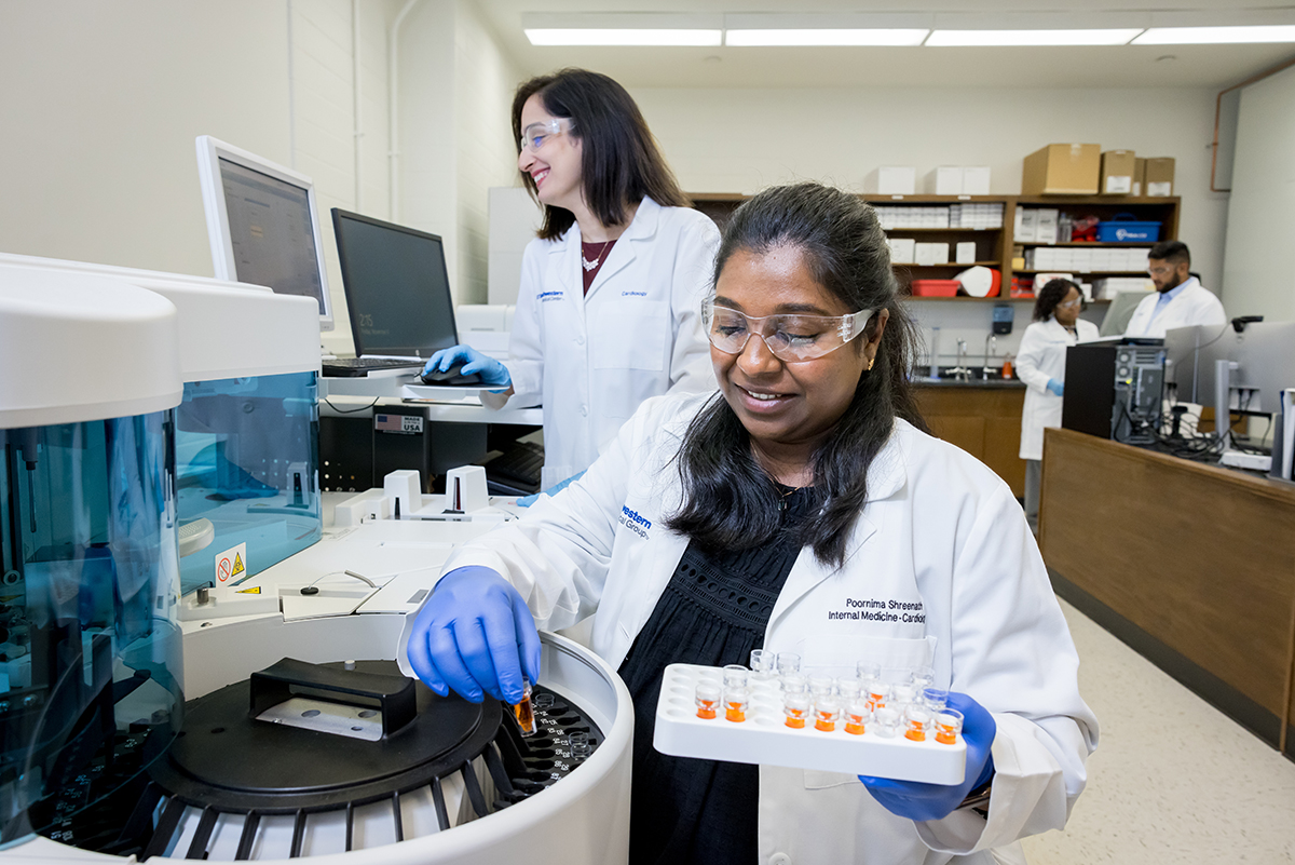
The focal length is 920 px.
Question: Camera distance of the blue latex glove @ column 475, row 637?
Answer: 93.0 centimetres

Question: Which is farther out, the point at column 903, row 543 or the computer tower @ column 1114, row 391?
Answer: the computer tower @ column 1114, row 391

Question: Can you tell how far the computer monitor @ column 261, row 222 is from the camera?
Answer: 163.8 centimetres

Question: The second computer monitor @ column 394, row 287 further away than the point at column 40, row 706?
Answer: yes

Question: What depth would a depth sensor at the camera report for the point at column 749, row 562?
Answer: 116.3 centimetres

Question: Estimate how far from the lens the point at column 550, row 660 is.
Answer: 100.2 centimetres

